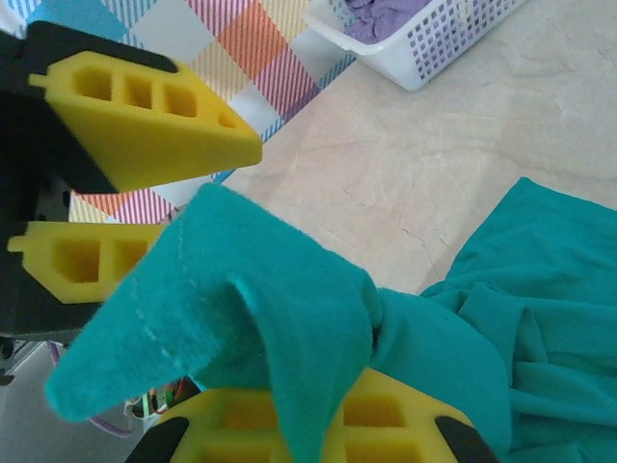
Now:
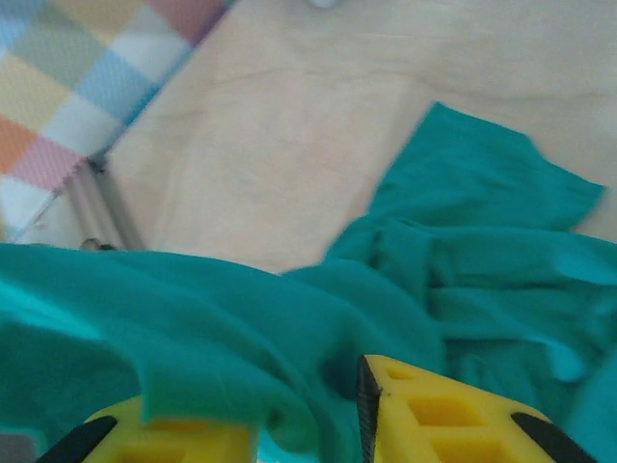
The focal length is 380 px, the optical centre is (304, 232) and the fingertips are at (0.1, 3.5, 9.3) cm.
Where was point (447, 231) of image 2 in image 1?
[539, 303]
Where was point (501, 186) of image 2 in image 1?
[599, 265]
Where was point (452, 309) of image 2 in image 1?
[544, 386]
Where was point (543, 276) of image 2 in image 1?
out of view
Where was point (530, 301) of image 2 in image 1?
out of view
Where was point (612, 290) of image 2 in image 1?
out of view
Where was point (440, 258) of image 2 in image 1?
[530, 330]
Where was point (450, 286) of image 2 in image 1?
[542, 362]
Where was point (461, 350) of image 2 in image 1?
[557, 434]
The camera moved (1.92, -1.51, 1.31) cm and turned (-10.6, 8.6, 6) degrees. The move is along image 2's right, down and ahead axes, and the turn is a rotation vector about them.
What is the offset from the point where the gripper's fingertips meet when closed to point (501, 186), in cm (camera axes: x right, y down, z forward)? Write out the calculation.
Match in image 1: (599, 265)
Lens distortion: small
With the camera's turn undone = (599, 265) rotated by (10.6, -8.6, -6) degrees = (517, 169)
Disparity in y = 169 − 186 = -17 px
Pixels from centre = 169 − 232 = -63 px
Depth = (focal length × move down − pixels from centre × move ahead) ÷ disparity = (380 × (-1.51) − (-63) × 1.31) ÷ (-17) = (-573.8 − (-82.53)) ÷ (-17) = -491.27 ÷ (-17) = 28.9 cm
Right of the camera ≈ 15.2 cm
Down from the camera ≈ -3.5 cm
From the fingertips = (right, down, depth) − fingertips = (15.2, -3.5, 28.9) − (0.1, 3.5, 9.3) = (15.1, -7.0, 19.6) cm
If I closed now, would that point be between the fingertips? no
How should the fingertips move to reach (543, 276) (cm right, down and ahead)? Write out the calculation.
Match in image 1: out of view, so can't triangulate
Estimated depth ≈ 24.5 cm
Right of the camera ≈ 15.6 cm
Down from the camera ≈ 2.8 cm
From the fingertips = (right, down, depth) − fingertips = (15.6, 2.8, 24.5) − (0.1, 3.5, 9.3) = (15.5, -0.7, 15.2) cm
If I closed now, would that point be between the fingertips? no
